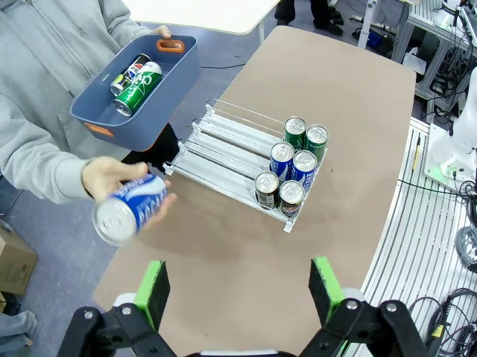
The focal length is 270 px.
- Planning a pinch grasp: is the black-and-silver can at [267, 178] narrower than the 11 cm finger gap?
- Yes
- What's the camera's distance to the green can at [128, 102]?
- 50.5 cm
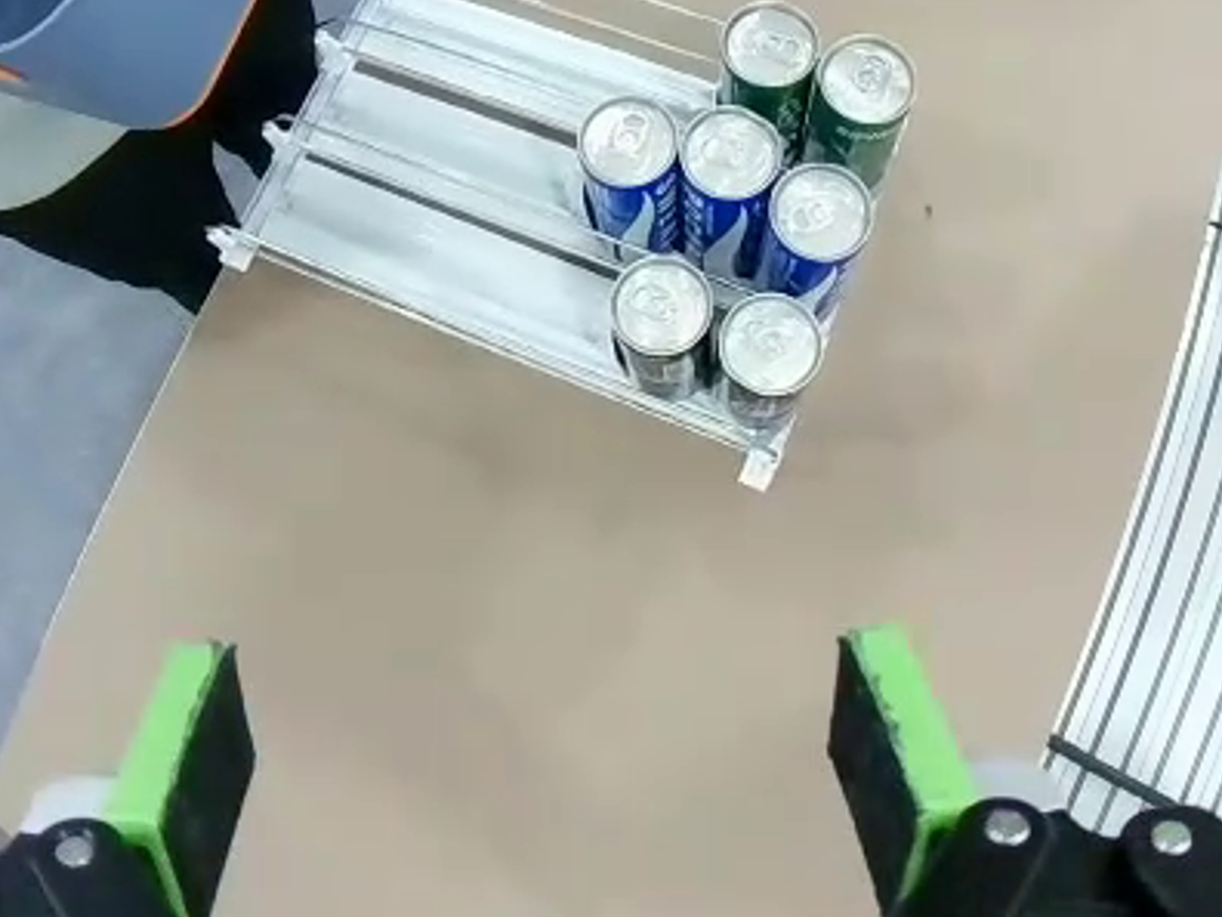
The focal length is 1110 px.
- Planning a pinch grasp: is the blue can at [732, 149] narrower than the 6 cm finger gap?
- Yes
- What's the camera's distance to the blue can at [732, 149]?
- 54.7 cm
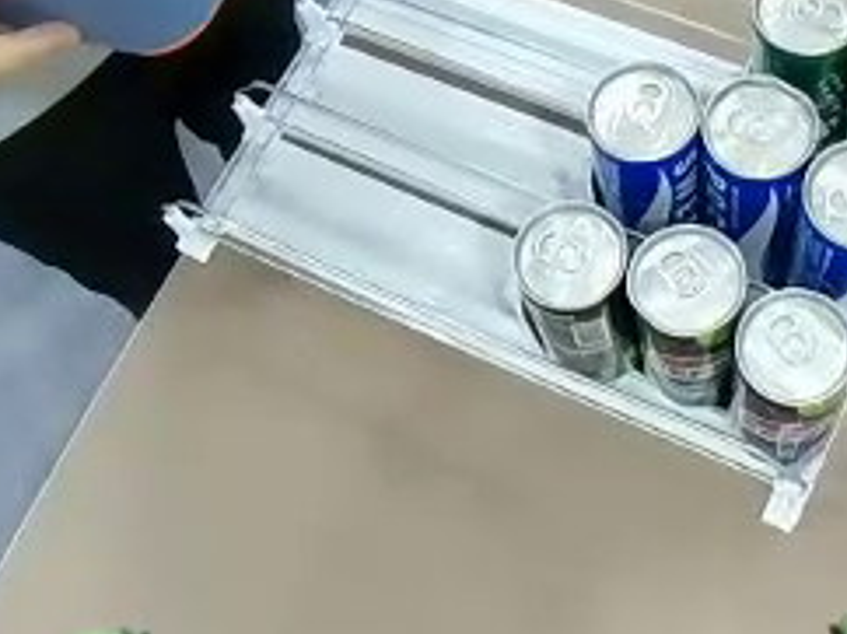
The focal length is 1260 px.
- Planning a pinch grasp: is the dark can at [687, 271] narrower than the 2 cm finger gap?
- No
- What's the camera's distance to the dark can at [687, 271]?
- 53.7 cm
